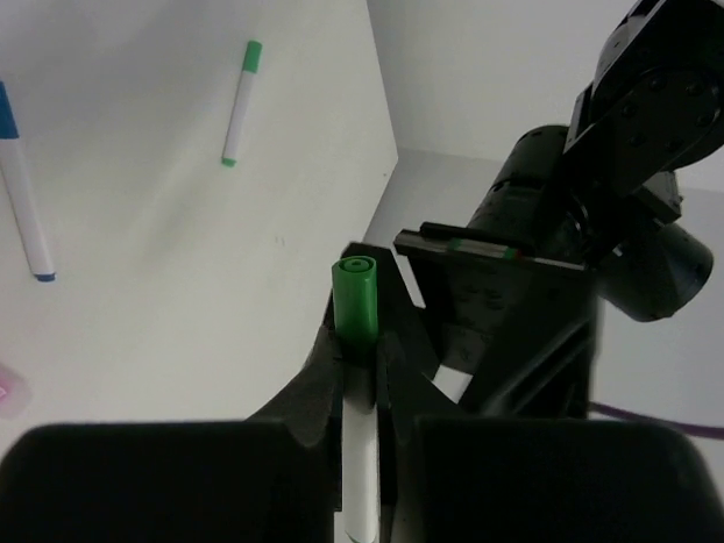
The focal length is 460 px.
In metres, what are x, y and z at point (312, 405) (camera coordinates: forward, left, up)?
(0.088, 0.009, -0.026)

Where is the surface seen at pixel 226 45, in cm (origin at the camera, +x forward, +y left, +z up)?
(41.1, 12.2, 20.2)

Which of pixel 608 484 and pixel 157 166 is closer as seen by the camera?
pixel 608 484

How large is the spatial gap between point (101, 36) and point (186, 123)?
0.305 ft

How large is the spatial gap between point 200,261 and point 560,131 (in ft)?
1.098

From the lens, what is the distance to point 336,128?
640 mm

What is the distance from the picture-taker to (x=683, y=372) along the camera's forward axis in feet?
2.168

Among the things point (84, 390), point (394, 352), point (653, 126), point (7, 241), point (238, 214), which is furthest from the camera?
point (238, 214)

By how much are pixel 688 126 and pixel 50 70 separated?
343 millimetres

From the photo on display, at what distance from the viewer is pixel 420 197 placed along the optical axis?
91.7 cm

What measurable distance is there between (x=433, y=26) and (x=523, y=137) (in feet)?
1.816

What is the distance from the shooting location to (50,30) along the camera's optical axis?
0.276m

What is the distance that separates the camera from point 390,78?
835 mm

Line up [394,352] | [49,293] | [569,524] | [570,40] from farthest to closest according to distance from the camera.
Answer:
[570,40] → [49,293] → [394,352] → [569,524]

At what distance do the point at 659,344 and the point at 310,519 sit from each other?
779 mm

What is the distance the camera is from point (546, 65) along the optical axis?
70.8 centimetres

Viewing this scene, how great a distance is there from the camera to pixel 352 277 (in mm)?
119

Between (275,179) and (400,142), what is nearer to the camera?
(275,179)

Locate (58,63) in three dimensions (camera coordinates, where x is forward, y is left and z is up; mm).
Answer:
(284, 187, 129)

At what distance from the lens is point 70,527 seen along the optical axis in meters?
0.030

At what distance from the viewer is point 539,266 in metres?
0.167

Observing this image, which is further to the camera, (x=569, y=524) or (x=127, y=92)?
(x=127, y=92)

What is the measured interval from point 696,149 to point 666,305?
89 millimetres
